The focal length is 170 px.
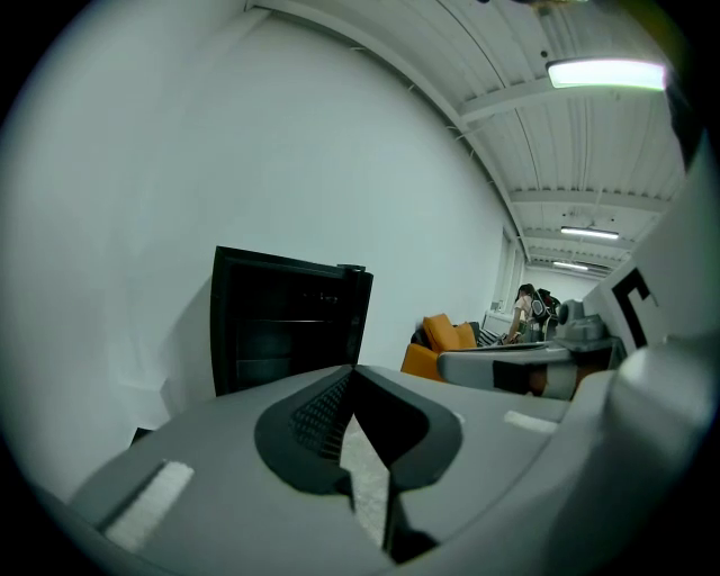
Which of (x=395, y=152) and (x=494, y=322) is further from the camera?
(x=494, y=322)

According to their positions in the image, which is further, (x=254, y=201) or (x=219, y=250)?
(x=254, y=201)

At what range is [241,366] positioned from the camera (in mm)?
610

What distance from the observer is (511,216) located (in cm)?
288.5

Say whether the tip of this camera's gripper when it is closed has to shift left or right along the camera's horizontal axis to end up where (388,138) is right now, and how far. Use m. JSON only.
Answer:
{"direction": "right", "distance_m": 0.188}

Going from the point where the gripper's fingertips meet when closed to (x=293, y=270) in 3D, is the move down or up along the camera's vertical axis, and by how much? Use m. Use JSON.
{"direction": "up", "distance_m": 0.093}

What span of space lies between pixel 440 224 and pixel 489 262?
5.569 feet

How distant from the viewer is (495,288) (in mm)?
2915

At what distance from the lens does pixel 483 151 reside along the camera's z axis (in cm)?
144.5

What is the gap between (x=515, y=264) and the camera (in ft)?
12.01

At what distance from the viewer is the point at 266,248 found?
66.8 centimetres

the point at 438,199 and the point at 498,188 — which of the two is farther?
the point at 498,188

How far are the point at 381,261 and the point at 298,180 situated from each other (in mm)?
642

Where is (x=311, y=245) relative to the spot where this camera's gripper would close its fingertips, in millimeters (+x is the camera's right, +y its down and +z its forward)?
(-236, -245, 669)

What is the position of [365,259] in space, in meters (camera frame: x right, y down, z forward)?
(0.034, -0.153, 0.963)

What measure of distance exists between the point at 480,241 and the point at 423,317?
1.49m

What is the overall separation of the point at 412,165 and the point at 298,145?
821mm

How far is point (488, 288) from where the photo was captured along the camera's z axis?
2.44 meters

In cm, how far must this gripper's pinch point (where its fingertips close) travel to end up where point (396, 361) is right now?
136.8

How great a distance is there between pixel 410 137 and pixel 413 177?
334mm

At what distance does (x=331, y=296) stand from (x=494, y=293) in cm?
369.2

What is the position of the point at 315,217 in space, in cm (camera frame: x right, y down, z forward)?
(-20.7, -32.7, 76.5)

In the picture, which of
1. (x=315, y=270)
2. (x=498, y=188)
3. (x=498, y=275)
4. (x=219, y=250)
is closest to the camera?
(x=219, y=250)

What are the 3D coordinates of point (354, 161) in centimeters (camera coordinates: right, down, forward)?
(-2.3, -69.0, 81.6)

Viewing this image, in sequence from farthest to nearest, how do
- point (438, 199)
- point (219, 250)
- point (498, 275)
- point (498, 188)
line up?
point (498, 275) > point (498, 188) > point (438, 199) > point (219, 250)

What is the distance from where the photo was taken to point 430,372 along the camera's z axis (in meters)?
1.19

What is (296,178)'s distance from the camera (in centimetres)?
67.7
